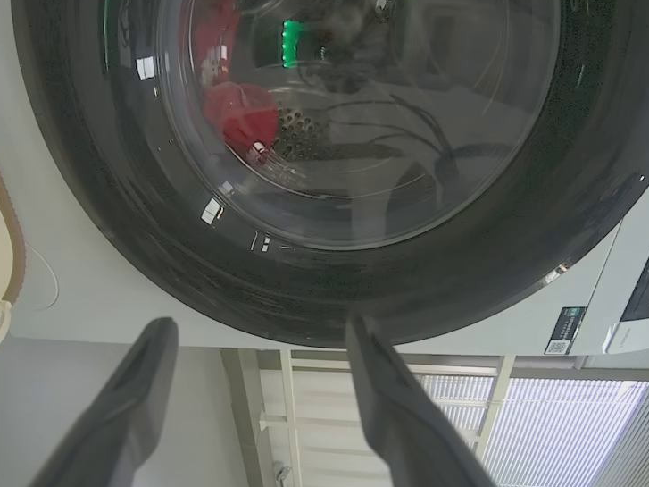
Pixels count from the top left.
closest to lens, the spot at pixel (36,61) or the spot at pixel (268,113):
the spot at pixel (36,61)
depth of the spot at pixel (232,210):
39.1 cm
lens-to-spot at pixel (65,368) distance:
67.0 cm
lens-to-spot at pixel (486,72) distance:
36.4 cm
